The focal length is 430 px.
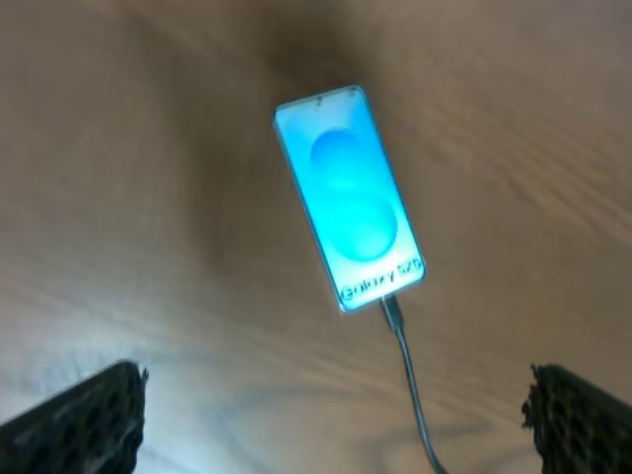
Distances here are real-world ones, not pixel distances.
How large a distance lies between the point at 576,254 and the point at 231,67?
315 mm

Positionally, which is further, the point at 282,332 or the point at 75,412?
the point at 282,332

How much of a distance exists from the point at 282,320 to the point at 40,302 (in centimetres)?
13.9

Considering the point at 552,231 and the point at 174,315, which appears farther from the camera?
the point at 552,231

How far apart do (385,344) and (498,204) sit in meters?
0.145

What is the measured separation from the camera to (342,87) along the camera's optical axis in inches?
11.95

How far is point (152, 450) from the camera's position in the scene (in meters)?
0.258

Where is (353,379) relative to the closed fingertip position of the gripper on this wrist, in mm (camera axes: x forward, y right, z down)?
(199, 22, 65)

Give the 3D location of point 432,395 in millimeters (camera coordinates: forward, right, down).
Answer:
(310, 86, 117)

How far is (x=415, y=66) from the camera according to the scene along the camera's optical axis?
0.322 meters

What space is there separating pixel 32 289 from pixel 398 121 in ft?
0.846

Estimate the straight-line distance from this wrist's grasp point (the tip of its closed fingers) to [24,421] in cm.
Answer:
5.6

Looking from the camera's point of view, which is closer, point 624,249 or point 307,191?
point 307,191

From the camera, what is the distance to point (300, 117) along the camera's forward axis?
28.5cm

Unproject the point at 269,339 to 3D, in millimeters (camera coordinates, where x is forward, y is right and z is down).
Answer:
(280, -30, 66)

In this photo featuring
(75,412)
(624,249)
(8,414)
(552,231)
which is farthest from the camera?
(624,249)

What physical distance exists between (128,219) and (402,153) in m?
0.191

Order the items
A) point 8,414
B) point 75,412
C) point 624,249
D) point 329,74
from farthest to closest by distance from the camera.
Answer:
1. point 624,249
2. point 329,74
3. point 8,414
4. point 75,412

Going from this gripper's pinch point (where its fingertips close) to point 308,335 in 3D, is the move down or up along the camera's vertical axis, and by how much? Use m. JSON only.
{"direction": "down", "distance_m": 0.032}

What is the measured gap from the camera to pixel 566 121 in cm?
36.1

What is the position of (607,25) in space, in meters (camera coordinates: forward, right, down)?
(0.381, 0.271, -0.197)

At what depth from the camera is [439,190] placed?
1.054ft

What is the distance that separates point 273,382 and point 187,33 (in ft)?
0.759

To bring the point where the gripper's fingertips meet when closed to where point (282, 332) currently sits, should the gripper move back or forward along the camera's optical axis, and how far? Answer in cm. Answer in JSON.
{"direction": "forward", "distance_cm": 18.8}

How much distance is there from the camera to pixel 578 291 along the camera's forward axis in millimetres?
355

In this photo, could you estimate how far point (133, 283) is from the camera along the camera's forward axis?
10.25 inches

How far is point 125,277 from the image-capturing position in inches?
10.20
